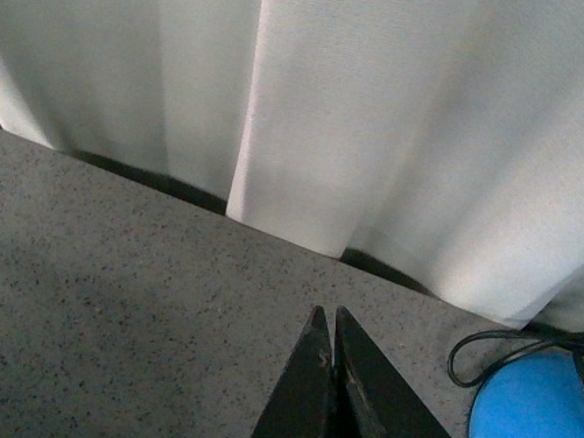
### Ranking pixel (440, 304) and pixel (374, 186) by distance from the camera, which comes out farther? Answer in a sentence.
Pixel (440, 304) is the more distant one.

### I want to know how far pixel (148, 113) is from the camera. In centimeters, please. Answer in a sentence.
I'd estimate 40.9 cm.

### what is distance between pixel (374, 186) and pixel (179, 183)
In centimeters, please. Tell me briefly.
roughly 20.0 cm

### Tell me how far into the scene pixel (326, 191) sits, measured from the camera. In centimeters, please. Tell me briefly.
34.1 cm, roughly.

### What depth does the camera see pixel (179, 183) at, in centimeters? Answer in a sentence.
I'd say 47.2 cm.

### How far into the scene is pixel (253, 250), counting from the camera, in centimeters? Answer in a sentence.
It's about 40.1 cm away.

